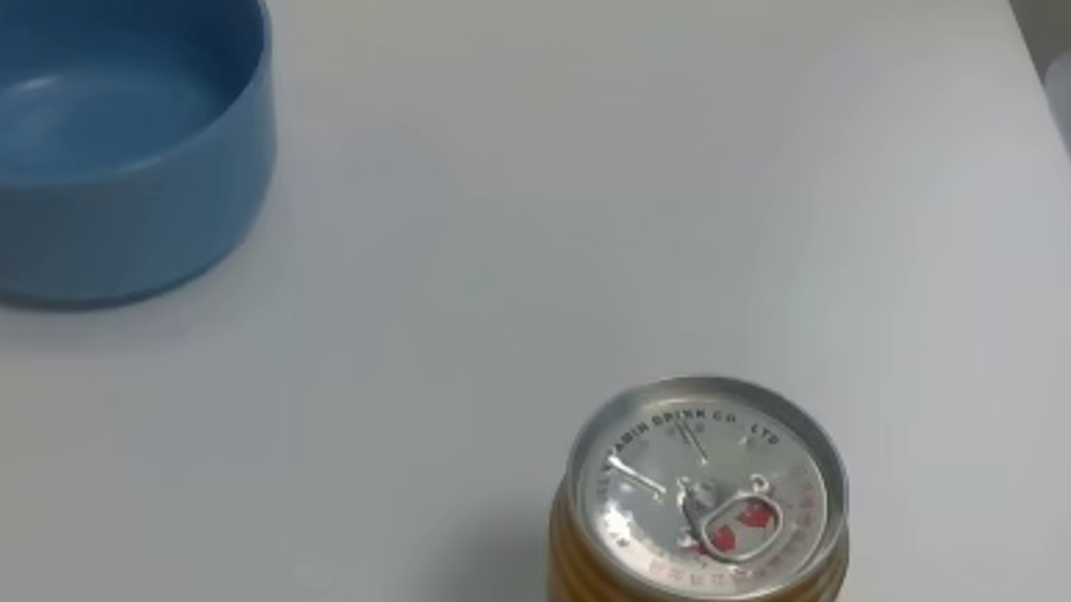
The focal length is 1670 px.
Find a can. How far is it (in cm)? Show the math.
Location: (700, 497)
Endpoints: (551, 590), (837, 597)
Size in the image = √((837 - 551)² + (597 - 590)²) = 286 px
Real size ≈ 6.1 cm
Depth = focal length · real size / size in the image = 1670 · 6.1 / 286 = 35.6 cm
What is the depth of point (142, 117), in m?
0.518
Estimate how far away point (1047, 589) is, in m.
0.446
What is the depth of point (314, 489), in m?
0.449
